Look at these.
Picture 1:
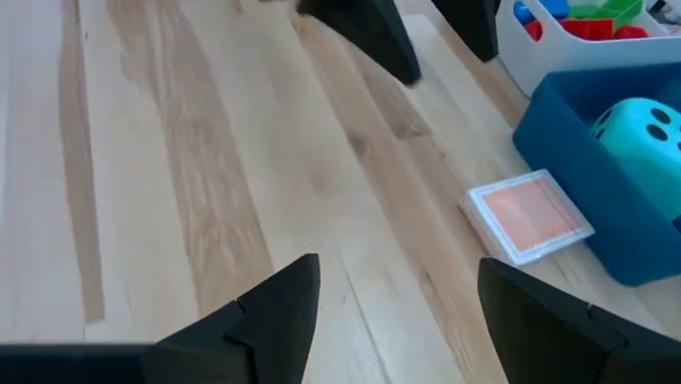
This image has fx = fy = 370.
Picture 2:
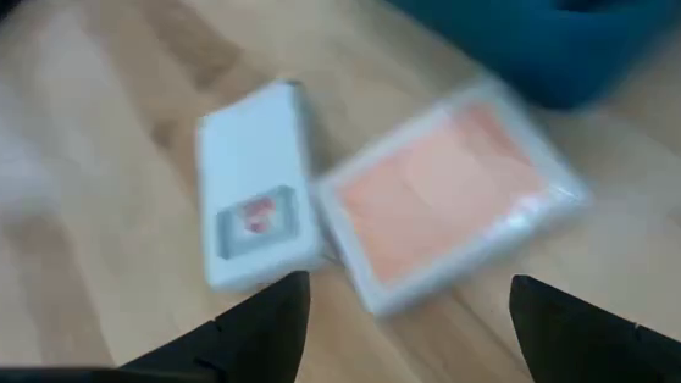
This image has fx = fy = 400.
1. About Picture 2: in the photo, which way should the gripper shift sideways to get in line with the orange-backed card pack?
right
